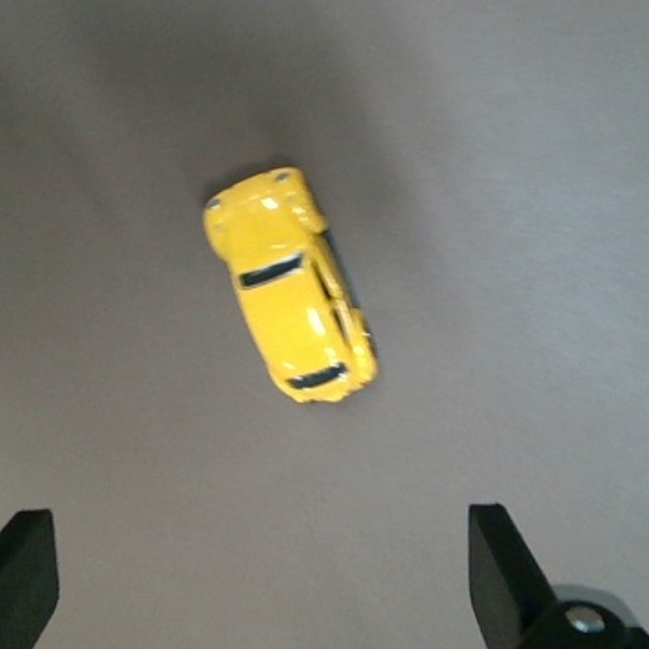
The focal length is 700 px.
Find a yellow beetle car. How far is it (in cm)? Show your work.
Position in the image: (267, 231)
Edges: (244, 180), (344, 397)
Size in the image = sqrt((344 - 244)**2 + (397 - 180)**2) = 239 px
Physical size ~ 10.1 cm
Depth = focal length * physical size / size in the image = 700 * 10.1 / 239 = 29.6 cm
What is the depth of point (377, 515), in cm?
33.6
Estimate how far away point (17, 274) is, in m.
0.34
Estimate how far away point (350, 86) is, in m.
0.29
